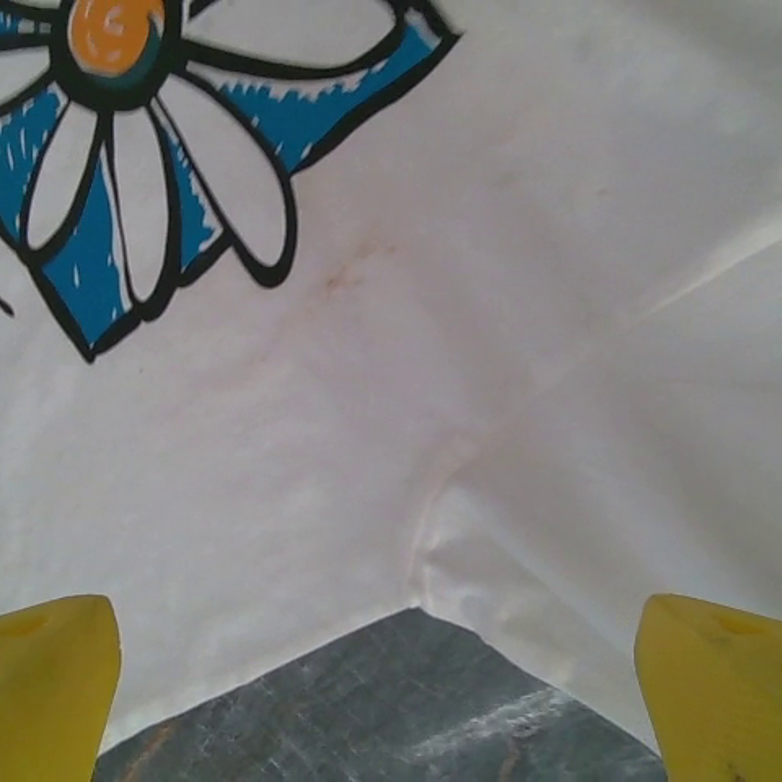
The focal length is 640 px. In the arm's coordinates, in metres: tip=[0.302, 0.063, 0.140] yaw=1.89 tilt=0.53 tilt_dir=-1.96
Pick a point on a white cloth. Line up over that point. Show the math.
White cloth: pixel (561, 373)
Spot straight below the gripper: (533, 451)
Gap right in the picture ≈ 0.008 m
Gap up in the picture ≈ 0.026 m
Picture right, in the arm's axes = (cos(yaw), sin(yaw)) = (cos(1.89), sin(1.89)) = (-0.314, 0.949)
Picture up, in the arm's axes = (-sin(yaw), cos(yaw)) = (-0.949, -0.314)
Move = gap right × picture right + gap up × picture up = 0.008 × (-0.314, 0.949) + 0.026 × (-0.949, -0.314) = (-0.027, -0.001) m
New position = tip + move = (0.302, 0.063) + (-0.027, -0.001) = (0.275, 0.062) m
Distance to move = √((-0.027)² + (-0.001)²) = 0.027 m
Lined up already (within 0.02 m)? 0.027 ≥ 0.02, so no
